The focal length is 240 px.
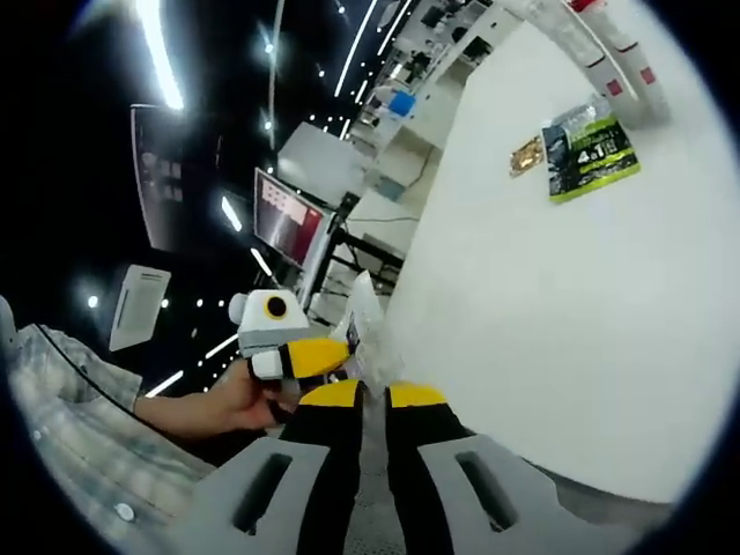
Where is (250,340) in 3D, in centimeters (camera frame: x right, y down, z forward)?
(-12.4, 6.9, 22.0)

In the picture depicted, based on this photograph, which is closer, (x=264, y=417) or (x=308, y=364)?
(x=308, y=364)

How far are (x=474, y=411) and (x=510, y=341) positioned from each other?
0.252 ft

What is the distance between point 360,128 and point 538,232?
5746 millimetres

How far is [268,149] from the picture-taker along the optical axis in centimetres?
396.8

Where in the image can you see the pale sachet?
[365, 332]

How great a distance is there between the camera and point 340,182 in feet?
14.732

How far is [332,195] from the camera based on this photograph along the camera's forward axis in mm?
4580

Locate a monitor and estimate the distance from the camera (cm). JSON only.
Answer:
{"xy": [289, 214], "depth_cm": 63.4}

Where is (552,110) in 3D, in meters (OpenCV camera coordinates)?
(0.275, -0.250, 0.234)

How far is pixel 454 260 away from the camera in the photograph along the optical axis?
0.363 meters

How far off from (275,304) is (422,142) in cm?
399.0

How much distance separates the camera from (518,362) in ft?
0.597

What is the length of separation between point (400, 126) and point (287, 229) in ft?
9.126

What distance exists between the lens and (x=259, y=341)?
0.224 m

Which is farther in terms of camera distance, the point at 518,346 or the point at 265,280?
the point at 265,280

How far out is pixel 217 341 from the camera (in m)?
4.805

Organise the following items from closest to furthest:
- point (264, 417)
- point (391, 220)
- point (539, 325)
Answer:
point (539, 325)
point (264, 417)
point (391, 220)

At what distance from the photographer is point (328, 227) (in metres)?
0.552
